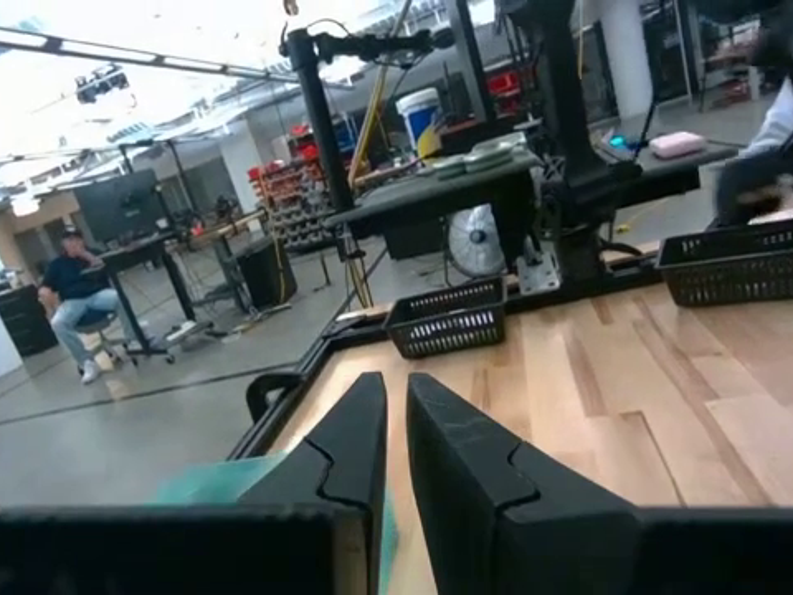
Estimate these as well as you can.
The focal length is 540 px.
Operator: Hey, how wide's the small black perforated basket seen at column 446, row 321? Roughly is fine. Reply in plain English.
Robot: Approximately 136 millimeters.
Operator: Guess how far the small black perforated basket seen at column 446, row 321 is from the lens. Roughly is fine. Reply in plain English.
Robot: Somewhere near 636 millimeters.
